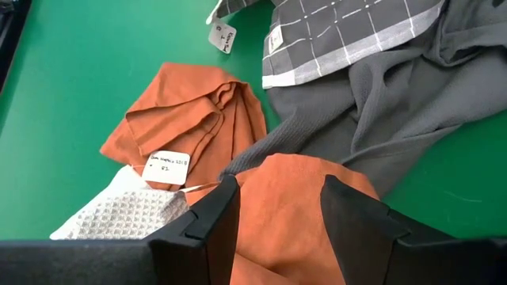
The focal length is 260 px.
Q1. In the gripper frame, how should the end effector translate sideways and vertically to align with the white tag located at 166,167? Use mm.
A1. left by 110 / down by 65

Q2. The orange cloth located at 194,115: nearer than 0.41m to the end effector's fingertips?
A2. Yes.

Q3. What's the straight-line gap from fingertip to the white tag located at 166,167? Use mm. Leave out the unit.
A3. 206

